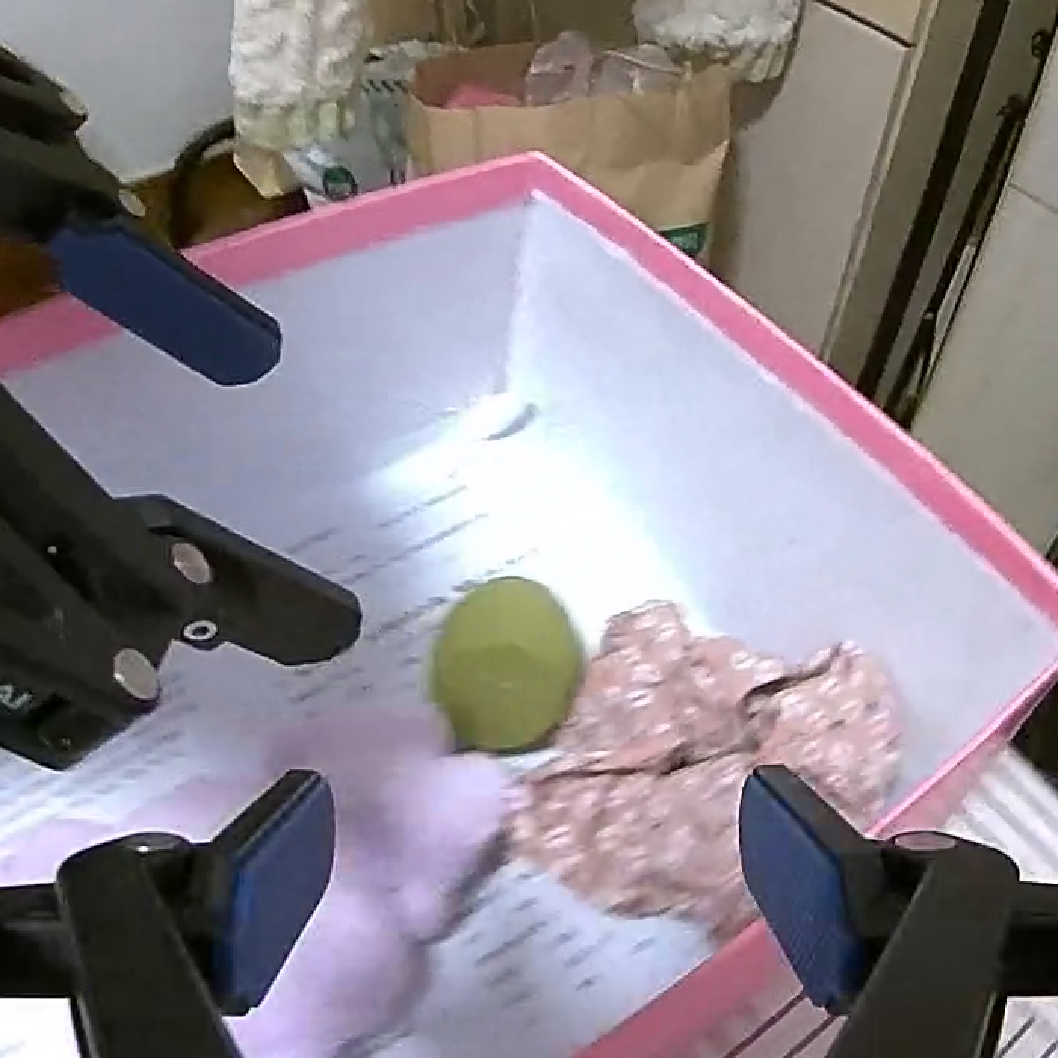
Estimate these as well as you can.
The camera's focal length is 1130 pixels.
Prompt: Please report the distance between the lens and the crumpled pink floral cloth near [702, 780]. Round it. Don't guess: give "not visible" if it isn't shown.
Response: approx. 26 centimeters

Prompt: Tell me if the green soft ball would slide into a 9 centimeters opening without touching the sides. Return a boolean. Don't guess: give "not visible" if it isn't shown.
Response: true

